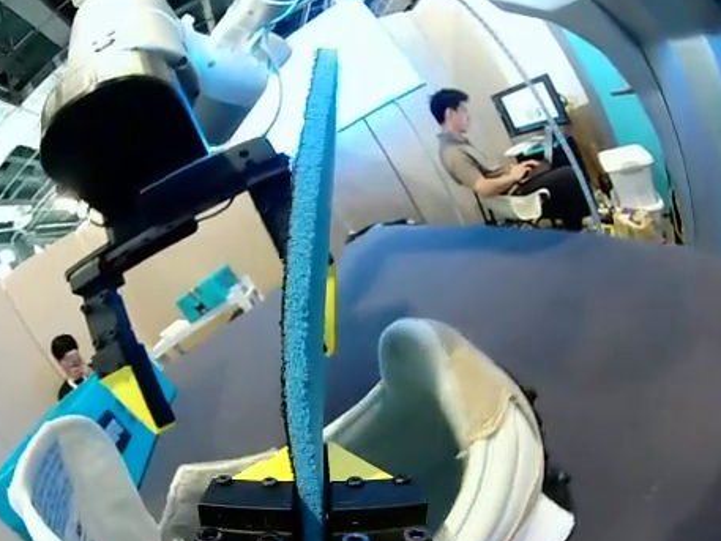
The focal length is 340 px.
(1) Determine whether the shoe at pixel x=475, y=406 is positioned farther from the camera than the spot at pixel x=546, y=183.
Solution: No.
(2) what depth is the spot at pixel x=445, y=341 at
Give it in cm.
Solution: The spot at pixel x=445, y=341 sits about 9.9 cm away.
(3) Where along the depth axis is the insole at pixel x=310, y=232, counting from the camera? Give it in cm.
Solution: Approximately 7.5 cm.
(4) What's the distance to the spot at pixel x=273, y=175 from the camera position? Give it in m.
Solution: The depth is 0.150 m.
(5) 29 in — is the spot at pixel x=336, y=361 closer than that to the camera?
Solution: Yes.
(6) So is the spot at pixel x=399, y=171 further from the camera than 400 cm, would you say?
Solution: No.
